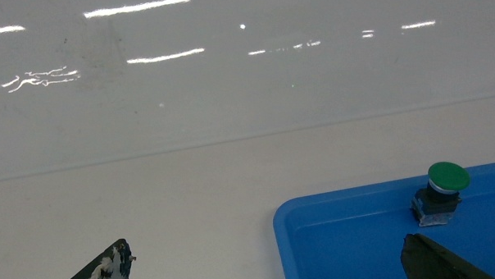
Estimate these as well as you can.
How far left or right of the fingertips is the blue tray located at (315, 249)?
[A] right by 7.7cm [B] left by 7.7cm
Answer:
A
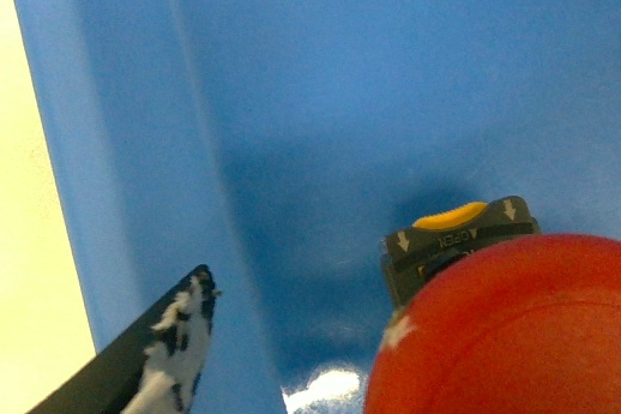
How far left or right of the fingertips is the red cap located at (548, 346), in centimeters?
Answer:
Right by 1.4cm.
